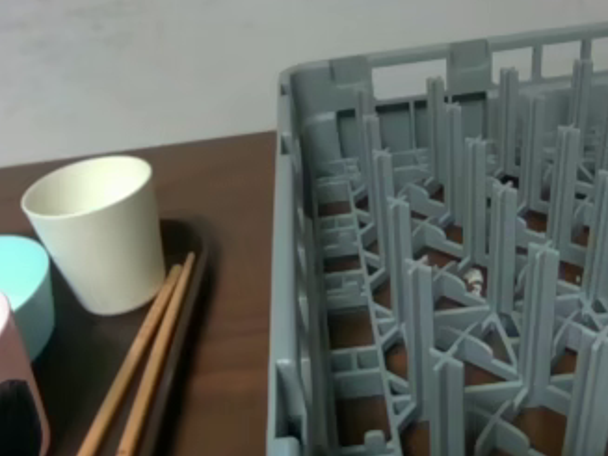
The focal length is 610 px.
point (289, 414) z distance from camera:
7 inches
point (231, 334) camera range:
14 inches
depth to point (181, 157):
23 inches
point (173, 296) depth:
15 inches
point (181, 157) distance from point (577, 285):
15 inches
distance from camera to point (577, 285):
14 inches
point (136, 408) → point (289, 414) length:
6 inches
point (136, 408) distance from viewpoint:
12 inches
